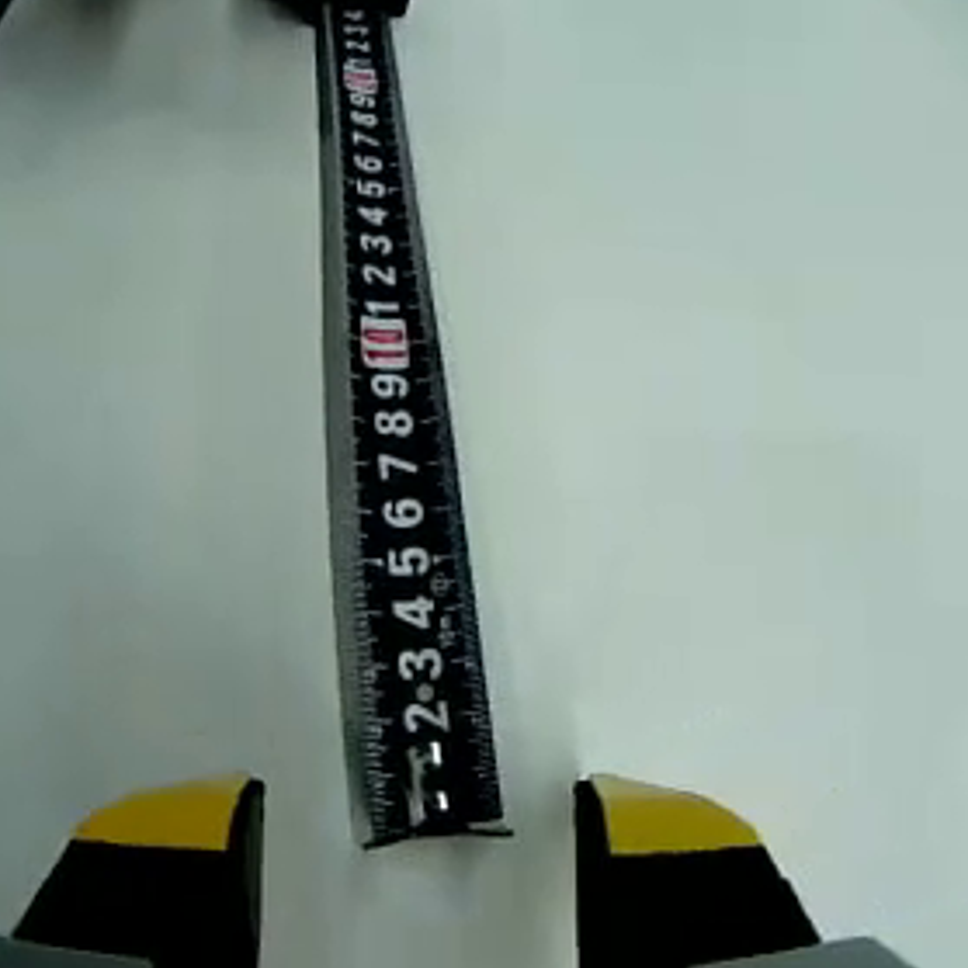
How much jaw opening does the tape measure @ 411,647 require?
2.5 centimeters
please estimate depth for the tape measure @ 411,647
13.4 centimeters
